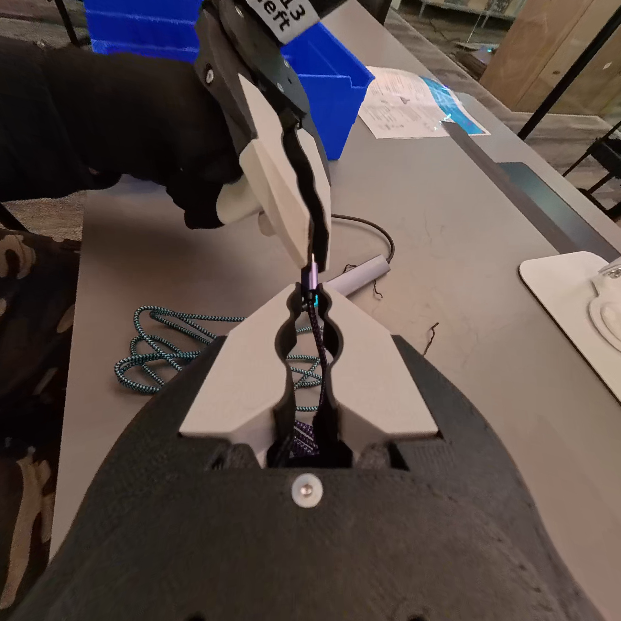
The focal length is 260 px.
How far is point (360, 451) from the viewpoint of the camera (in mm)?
72

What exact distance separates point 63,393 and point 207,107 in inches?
13.37

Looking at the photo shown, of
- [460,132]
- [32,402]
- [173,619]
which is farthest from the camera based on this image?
[460,132]

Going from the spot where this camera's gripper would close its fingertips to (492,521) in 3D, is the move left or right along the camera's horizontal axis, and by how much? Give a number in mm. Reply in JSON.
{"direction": "right", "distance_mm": 34}

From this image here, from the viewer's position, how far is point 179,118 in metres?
0.15

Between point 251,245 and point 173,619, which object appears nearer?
point 173,619

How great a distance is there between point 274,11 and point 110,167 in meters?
0.15

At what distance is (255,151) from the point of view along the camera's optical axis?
127 mm

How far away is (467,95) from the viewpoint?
24.19 inches

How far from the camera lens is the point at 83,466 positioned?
0.547 ft

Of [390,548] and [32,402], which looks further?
[32,402]

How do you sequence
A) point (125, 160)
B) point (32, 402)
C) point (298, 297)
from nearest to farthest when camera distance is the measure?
1. point (298, 297)
2. point (125, 160)
3. point (32, 402)

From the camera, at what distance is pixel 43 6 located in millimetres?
1957

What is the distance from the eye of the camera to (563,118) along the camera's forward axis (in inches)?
106.86

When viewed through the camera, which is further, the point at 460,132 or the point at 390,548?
the point at 460,132

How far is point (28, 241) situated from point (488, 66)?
3939 millimetres

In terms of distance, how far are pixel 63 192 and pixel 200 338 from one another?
0.16m

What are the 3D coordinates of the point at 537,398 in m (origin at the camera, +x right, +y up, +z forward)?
(0.216, -0.084, 0.248)

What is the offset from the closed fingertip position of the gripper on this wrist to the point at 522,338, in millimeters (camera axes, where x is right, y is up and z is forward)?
(229, -45, 130)

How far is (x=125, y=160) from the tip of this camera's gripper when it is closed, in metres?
0.17

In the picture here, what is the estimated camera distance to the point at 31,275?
0.879 ft

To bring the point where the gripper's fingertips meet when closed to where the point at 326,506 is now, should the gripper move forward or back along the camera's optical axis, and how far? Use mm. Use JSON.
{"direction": "back", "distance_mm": 105}

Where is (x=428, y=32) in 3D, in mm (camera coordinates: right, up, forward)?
(1534, 3611, 3381)

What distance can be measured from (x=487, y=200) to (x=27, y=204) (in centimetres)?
162.9

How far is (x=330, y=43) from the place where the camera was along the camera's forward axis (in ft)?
1.15

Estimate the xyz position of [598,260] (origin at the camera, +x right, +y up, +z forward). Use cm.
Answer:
(40.9, 7.1, 37.0)

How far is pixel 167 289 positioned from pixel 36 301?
0.492 ft
